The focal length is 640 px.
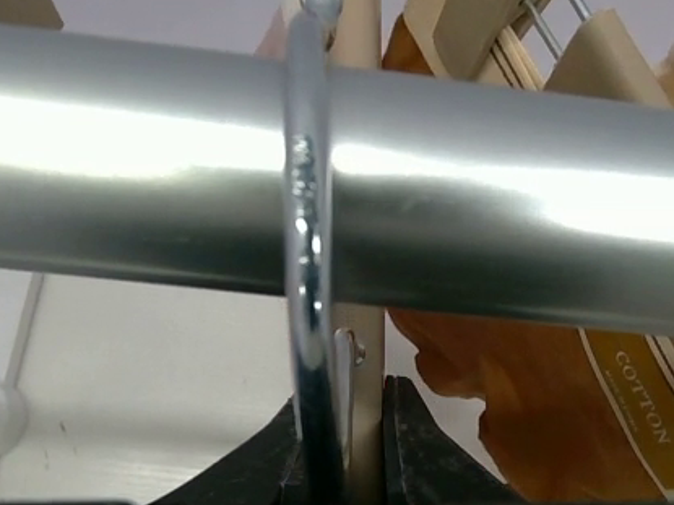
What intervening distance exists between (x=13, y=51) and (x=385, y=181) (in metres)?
0.048

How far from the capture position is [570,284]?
0.258ft

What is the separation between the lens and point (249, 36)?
509 millimetres

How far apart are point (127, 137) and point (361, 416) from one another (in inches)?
2.31

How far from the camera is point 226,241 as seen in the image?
7.9 cm

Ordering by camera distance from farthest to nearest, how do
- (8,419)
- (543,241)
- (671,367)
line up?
(8,419)
(671,367)
(543,241)

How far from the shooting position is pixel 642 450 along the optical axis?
0.528 feet

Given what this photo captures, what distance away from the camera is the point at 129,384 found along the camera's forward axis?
0.492m

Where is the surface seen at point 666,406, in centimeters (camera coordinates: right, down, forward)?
(8.4, 3.9, 15.2)

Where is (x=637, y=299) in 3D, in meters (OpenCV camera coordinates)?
(0.038, 0.006, 0.078)

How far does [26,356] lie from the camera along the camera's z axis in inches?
19.64

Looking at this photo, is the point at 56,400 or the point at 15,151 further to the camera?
the point at 56,400

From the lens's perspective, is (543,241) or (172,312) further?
(172,312)

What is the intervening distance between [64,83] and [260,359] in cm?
43.3

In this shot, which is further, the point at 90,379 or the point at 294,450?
the point at 90,379

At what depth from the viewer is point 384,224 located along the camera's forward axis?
7.6 cm

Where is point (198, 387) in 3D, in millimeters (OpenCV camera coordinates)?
(-106, 104, 492)

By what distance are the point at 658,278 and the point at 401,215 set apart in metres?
0.033

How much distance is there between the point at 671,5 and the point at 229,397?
0.414 m

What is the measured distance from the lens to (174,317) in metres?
0.511

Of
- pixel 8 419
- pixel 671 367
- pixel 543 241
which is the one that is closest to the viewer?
pixel 543 241

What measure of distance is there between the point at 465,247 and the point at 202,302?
45.7cm

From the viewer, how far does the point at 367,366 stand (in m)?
0.112
